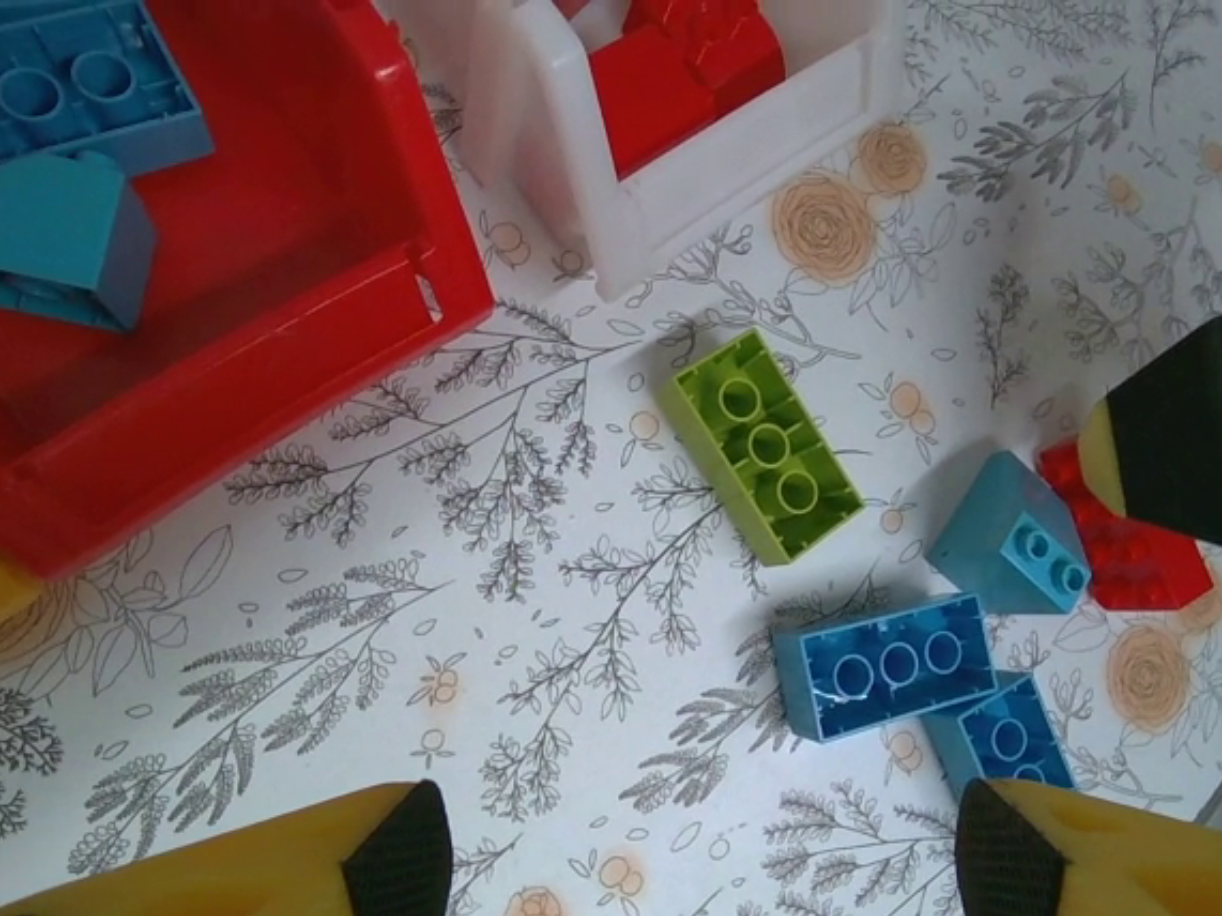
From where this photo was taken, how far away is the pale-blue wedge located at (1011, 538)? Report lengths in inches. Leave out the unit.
10
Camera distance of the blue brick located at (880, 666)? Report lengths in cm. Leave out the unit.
25
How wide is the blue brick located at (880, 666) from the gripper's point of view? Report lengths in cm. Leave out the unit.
3
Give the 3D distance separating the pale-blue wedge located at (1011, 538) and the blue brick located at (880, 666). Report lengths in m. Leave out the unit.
0.05
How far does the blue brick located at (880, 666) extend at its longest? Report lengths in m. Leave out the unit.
0.07
